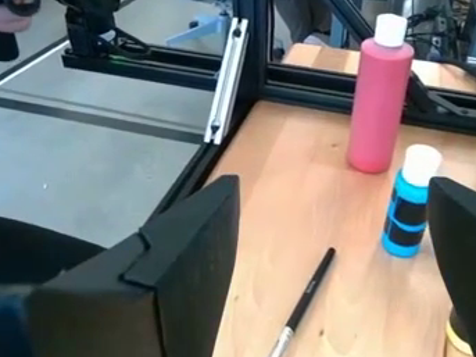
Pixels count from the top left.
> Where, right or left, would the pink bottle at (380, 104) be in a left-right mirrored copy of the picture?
left
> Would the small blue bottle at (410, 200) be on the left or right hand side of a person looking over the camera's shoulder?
right
